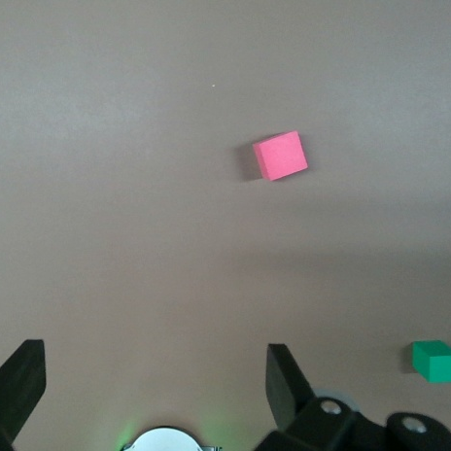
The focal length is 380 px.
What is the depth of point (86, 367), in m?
0.710
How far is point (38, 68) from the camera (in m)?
0.609
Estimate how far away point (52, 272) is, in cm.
67.6
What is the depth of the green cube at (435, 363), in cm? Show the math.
Actual span ≈ 7.2 cm
Edge pixels: (435, 340), (435, 382)
Span in the image = 382 - 340 = 42 px
Depth = focal length × actual span / span in the image = 380 × 7.2 / 42 = 65.1 cm
